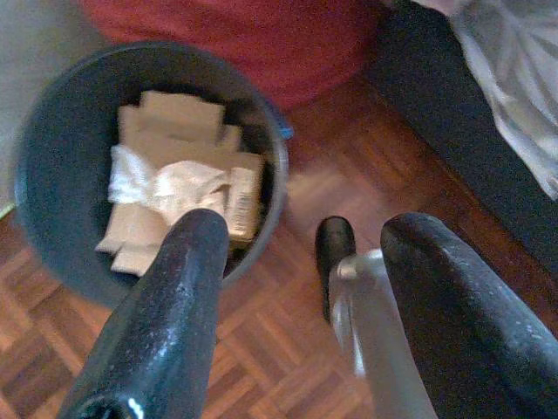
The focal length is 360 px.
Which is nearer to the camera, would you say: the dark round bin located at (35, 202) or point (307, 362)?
Closer: the dark round bin located at (35, 202)
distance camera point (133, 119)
Looks like 0.483 m.
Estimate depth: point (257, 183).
The camera is 0.501 m from point (257, 183).
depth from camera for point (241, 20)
0.419 m.
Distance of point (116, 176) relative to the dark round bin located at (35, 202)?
I get 0.131 m.
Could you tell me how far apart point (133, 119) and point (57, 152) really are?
It comes to 0.107 m.
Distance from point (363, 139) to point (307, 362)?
Roughly 0.427 m in a straight line.
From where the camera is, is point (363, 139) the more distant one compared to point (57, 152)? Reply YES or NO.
YES
